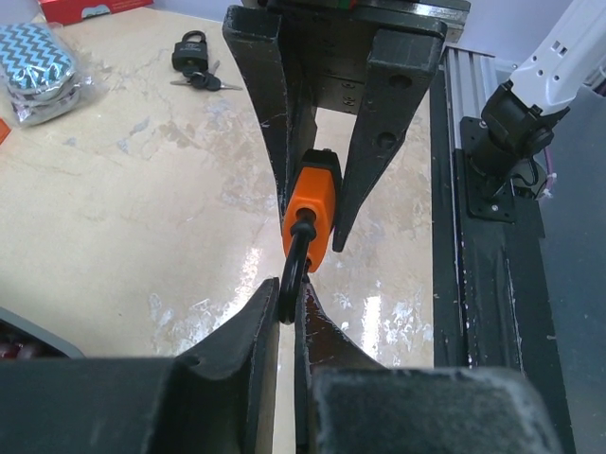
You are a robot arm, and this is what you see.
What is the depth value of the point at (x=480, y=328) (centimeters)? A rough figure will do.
45 centimeters
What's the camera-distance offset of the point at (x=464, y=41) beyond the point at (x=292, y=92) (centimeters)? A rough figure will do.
55 centimeters
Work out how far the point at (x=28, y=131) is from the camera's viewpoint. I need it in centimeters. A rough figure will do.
51 centimeters
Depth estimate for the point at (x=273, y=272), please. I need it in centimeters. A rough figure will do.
45 centimeters
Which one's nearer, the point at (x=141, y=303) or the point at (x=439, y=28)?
the point at (x=439, y=28)
